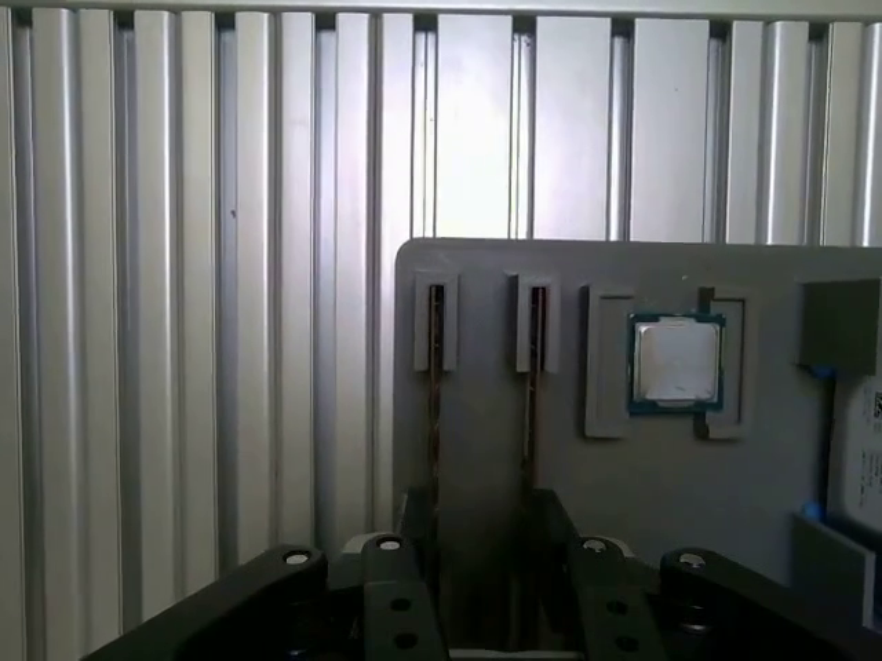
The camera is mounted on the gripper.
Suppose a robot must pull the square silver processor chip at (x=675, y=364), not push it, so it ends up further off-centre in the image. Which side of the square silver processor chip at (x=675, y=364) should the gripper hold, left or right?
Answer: right
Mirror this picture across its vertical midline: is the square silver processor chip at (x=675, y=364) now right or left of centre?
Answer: left
